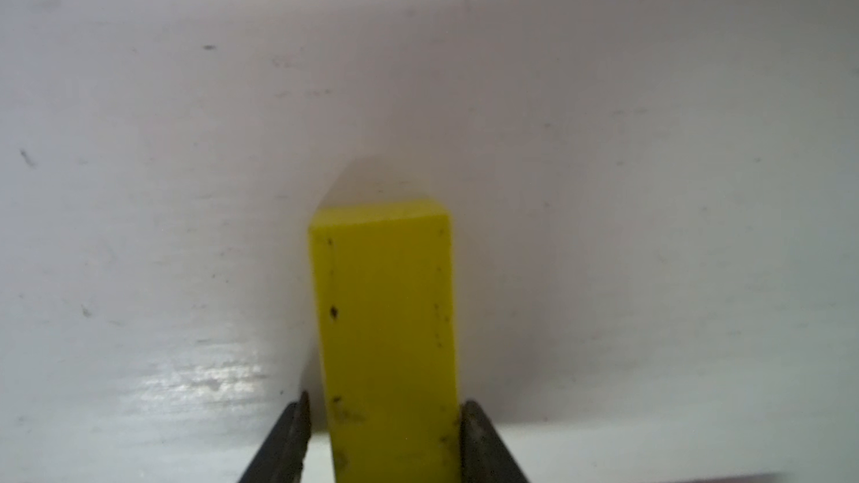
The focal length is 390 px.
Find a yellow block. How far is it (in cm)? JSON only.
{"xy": [380, 249], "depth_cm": 7.5}
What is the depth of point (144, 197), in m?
0.083
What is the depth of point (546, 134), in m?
0.086
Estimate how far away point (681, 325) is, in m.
0.097
